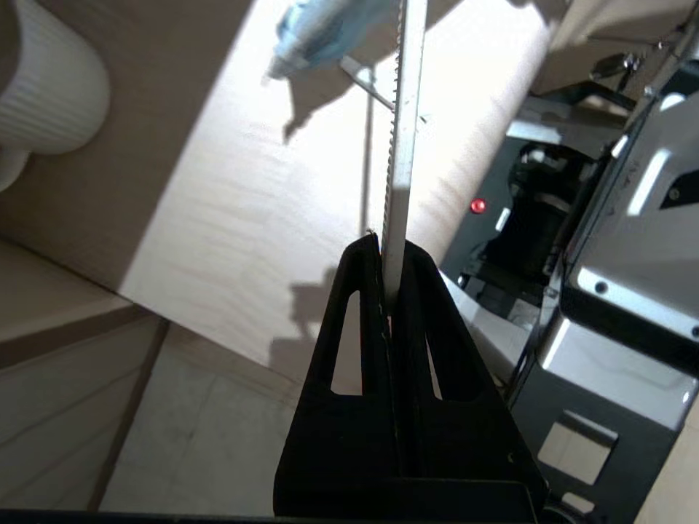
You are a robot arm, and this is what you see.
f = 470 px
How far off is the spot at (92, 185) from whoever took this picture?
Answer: 34.9cm
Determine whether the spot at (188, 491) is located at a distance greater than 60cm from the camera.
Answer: yes
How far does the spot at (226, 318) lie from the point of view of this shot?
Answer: 35.3cm
